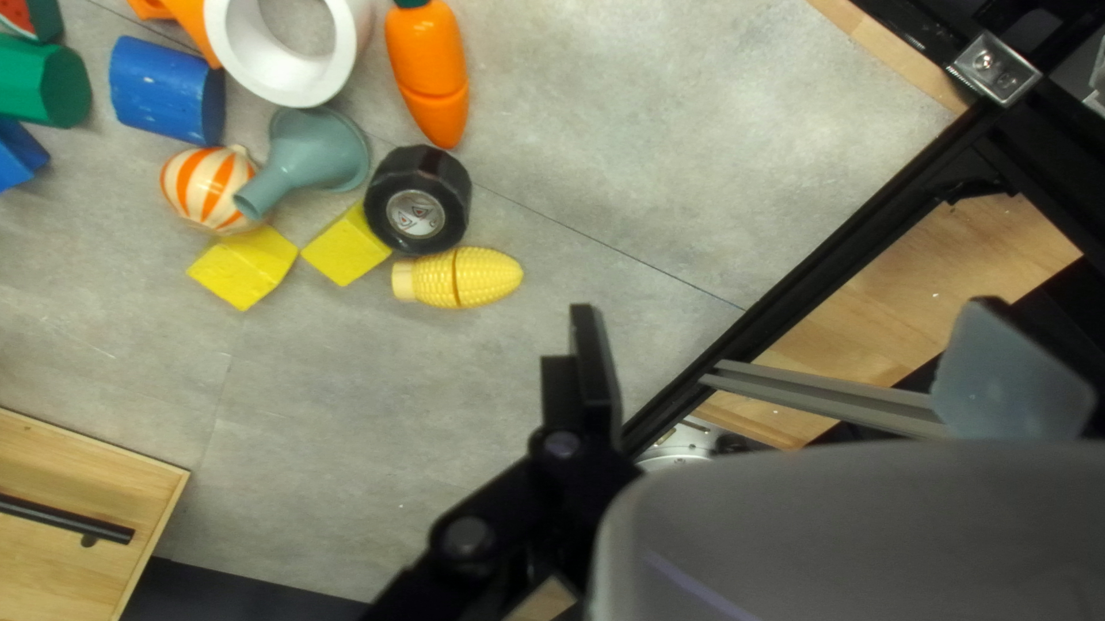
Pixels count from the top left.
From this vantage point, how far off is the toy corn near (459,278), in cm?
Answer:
I'd say 36.2cm.
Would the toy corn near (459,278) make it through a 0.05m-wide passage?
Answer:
yes
